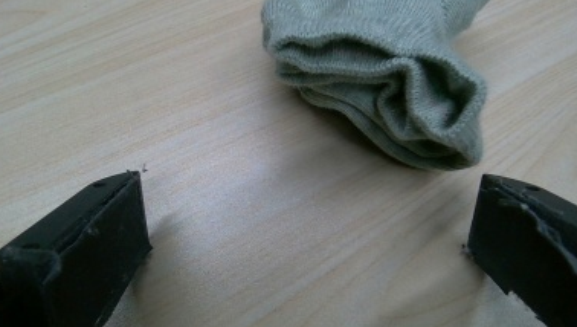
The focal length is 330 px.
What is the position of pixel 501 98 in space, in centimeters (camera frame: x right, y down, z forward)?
(7.8, -2.4, 12.4)

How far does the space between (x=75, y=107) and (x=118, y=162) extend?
0.03 m

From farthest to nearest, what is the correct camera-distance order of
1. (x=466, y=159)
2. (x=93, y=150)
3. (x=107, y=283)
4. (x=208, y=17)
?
(x=208, y=17), (x=93, y=150), (x=466, y=159), (x=107, y=283)

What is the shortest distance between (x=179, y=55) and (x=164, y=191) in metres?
0.06

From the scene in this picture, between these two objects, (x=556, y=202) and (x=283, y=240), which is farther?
(x=283, y=240)

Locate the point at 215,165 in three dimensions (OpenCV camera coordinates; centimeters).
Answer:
(-2.4, 0.1, 10.8)

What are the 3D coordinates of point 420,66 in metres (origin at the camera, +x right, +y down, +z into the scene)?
(0.031, -0.023, 0.079)

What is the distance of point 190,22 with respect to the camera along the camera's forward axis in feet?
0.46

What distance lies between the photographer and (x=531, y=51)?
13.6 centimetres

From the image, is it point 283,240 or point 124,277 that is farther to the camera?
point 283,240

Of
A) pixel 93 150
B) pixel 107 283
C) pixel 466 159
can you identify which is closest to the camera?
pixel 107 283

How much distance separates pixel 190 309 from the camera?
88 millimetres

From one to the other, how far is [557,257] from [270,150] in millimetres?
77

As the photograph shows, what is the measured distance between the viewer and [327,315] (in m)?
0.09

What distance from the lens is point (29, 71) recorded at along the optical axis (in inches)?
4.95

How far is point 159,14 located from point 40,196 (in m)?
0.09

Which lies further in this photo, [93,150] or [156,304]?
[93,150]

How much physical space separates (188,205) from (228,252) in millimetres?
20

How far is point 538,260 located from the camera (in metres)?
0.07

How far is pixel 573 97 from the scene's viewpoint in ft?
0.41

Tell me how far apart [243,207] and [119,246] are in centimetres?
3.8

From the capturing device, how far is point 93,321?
0.06 meters

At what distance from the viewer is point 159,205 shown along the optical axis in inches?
3.98
